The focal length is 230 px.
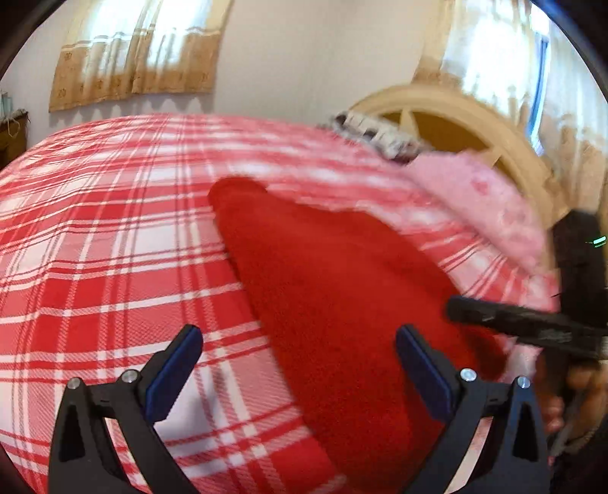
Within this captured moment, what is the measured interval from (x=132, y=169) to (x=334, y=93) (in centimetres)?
188.3

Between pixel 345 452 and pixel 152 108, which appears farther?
pixel 152 108

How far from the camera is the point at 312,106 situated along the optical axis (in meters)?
1.88

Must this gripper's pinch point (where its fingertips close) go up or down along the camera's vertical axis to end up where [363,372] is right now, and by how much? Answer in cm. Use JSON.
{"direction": "down", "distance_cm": 2.7}

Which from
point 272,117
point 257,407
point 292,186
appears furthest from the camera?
point 272,117

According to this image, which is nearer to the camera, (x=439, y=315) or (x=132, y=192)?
(x=439, y=315)

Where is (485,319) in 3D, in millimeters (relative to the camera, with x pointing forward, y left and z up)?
(122, -136, -43)

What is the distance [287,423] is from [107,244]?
0.756 ft

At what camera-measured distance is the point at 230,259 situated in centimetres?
21.5

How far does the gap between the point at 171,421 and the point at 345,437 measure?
3.93 inches

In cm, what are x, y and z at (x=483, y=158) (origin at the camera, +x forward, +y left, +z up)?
(74.5, -86.7, 46.9)

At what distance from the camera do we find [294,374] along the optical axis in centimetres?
12.7

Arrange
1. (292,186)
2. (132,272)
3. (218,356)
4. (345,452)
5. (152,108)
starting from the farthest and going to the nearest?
(152,108) > (292,186) > (132,272) > (218,356) > (345,452)

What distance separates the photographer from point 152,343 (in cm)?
13.1

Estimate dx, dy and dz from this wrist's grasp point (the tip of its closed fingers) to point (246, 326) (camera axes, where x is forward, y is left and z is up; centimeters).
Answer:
(3.5, 3.8, -1.5)

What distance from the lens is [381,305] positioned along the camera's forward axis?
146 mm

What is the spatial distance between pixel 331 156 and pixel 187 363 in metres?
0.68

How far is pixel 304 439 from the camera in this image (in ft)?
0.36

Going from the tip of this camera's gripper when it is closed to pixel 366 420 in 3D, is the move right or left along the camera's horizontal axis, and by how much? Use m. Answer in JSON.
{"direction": "right", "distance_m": 0.037}

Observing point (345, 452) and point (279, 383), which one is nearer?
point (345, 452)

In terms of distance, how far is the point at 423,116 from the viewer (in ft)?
3.19

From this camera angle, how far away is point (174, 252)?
0.661 ft

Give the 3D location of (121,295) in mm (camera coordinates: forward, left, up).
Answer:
(147, 142, -29)

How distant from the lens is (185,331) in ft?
0.32

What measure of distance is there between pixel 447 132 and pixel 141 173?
1.28 metres

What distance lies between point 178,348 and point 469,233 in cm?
66.0

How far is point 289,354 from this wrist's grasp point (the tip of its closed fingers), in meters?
0.02
